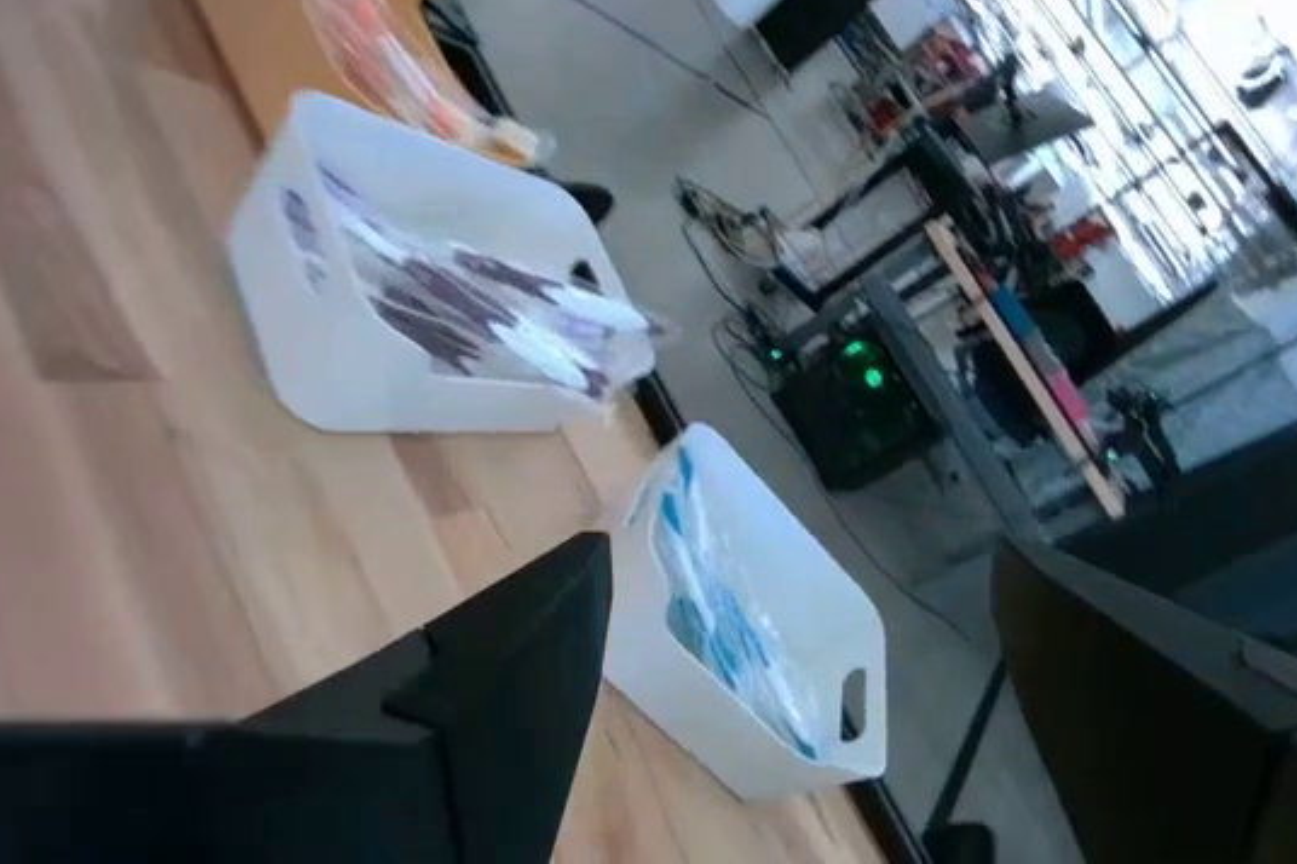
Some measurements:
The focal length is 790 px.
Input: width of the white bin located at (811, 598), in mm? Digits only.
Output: 200
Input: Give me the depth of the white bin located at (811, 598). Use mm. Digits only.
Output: 528
